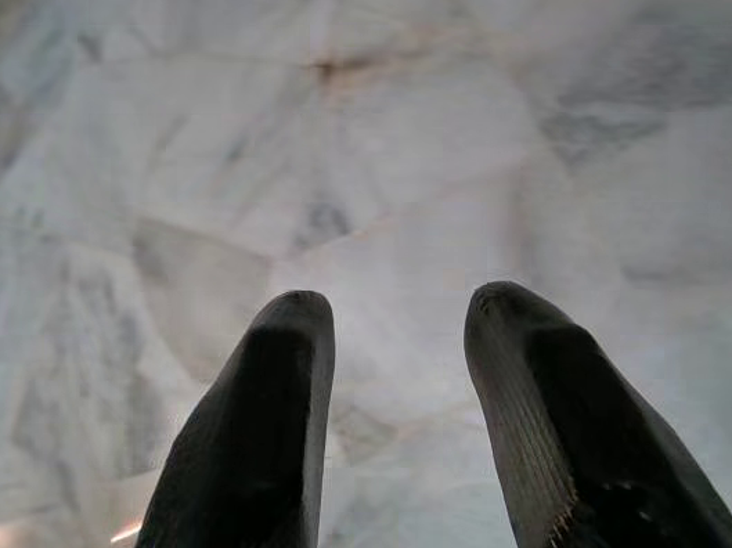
The camera is separated from pixel column 119, row 285 by 112.6 cm.
From where the picture was taken, pixel column 648, row 89 is about 74.6 cm away.
Along the camera's viewing axis, pixel column 475, row 233 is 77.6 cm out.
The range from the camera to pixel column 435, row 205 is 80.2 cm.
Measured from the camera, the farther of pixel column 576, row 159 and pixel column 114, row 368 is pixel column 114, row 368.
Straight-line distance, pixel column 435, row 205 to pixel column 119, row 285: 68.9 cm.
